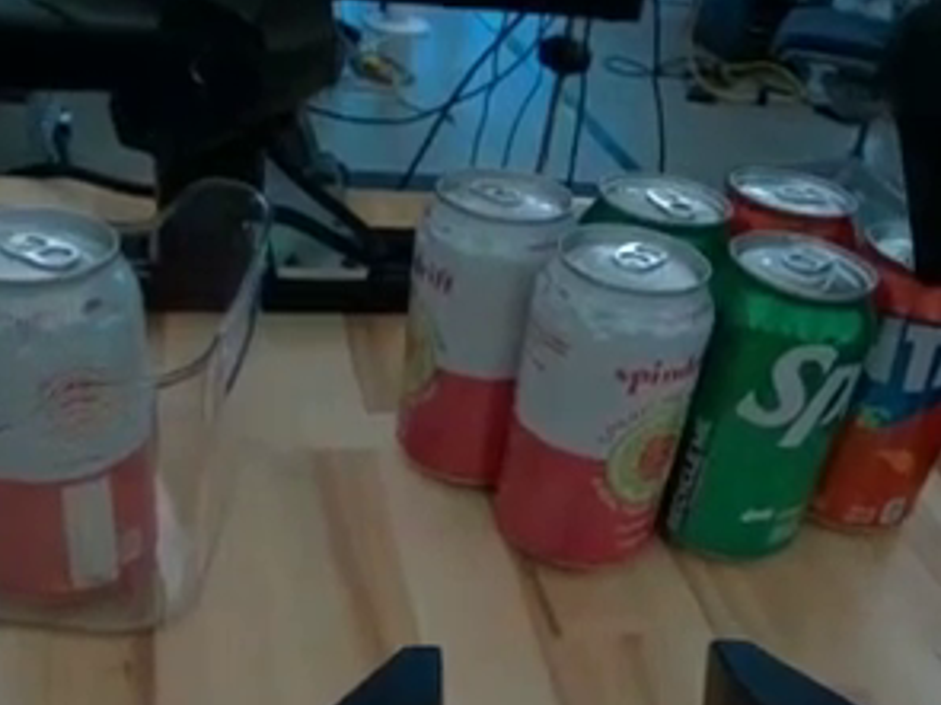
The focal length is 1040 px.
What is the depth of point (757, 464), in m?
0.397
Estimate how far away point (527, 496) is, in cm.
40.1
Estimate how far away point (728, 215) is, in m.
0.416
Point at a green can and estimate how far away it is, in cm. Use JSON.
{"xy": [795, 314], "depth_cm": 36.4}
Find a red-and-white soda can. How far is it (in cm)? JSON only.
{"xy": [496, 218], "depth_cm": 38.4}
